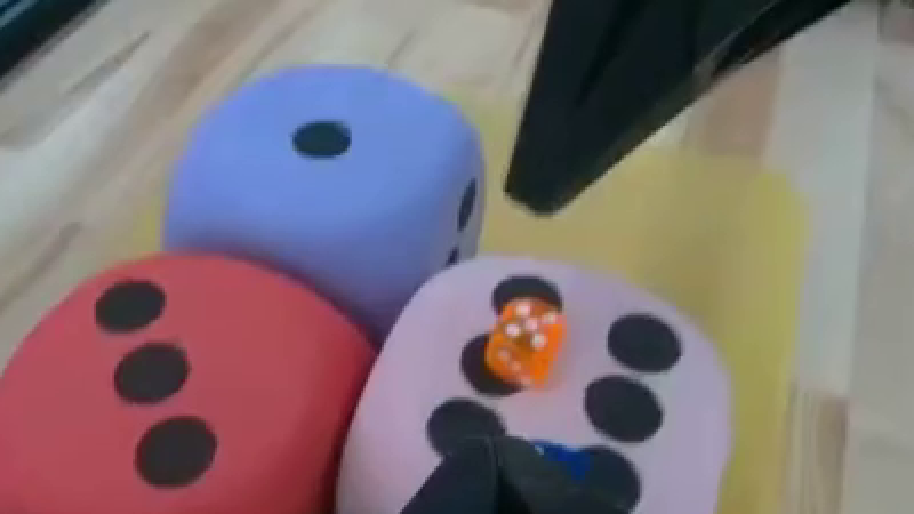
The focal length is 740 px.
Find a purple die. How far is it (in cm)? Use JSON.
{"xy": [325, 181], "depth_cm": 20.3}
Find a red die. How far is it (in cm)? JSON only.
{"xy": [163, 428], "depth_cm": 15.7}
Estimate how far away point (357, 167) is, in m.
0.207
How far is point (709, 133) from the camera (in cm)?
33.9
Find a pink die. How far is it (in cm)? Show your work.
Pixel: (624, 416)
Endpoints: (357, 409), (727, 401)
Size in pixels = sqrt((727 - 357)^2 + (409 - 401)^2) = 370 px
Actual size: about 8.4 cm
Depth = focal length * actual size / size in pixels = 740 * 8.4 / 370 = 16.8 cm
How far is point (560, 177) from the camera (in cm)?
12.9
